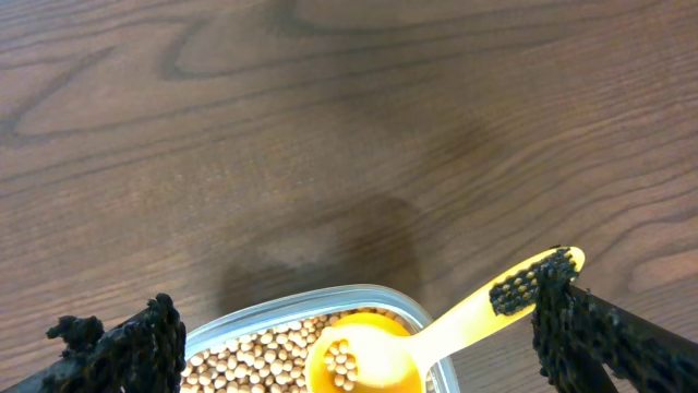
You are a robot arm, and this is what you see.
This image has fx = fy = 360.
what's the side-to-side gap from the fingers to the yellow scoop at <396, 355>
Right 2.5 centimeters
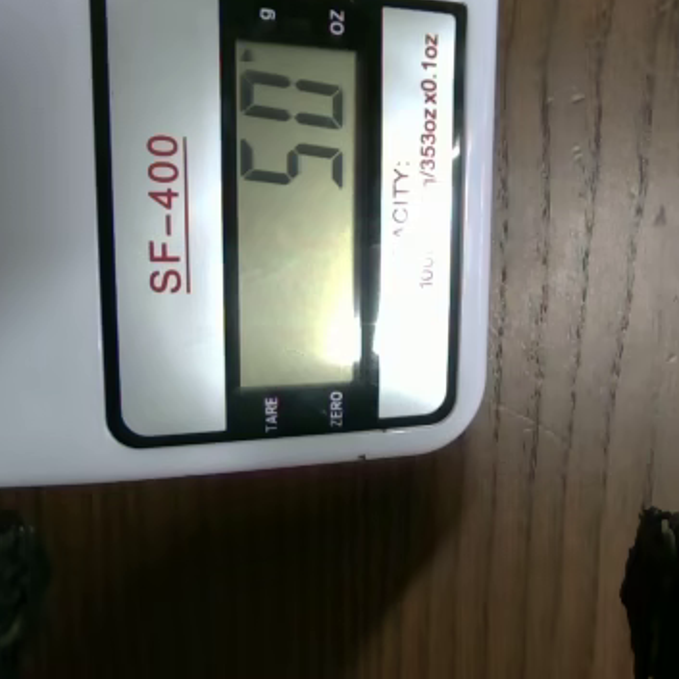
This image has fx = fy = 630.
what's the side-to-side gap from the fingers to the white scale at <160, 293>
Left 2.6 centimeters
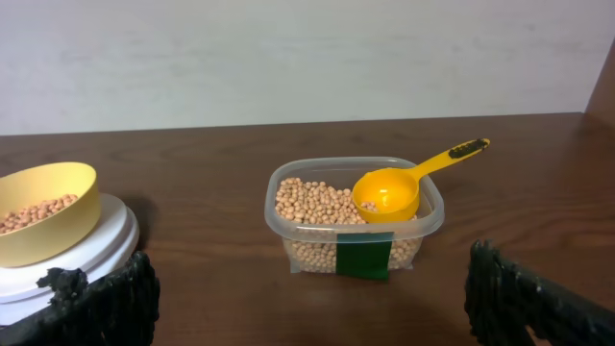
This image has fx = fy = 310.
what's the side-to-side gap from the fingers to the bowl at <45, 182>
Left 28.1 centimeters
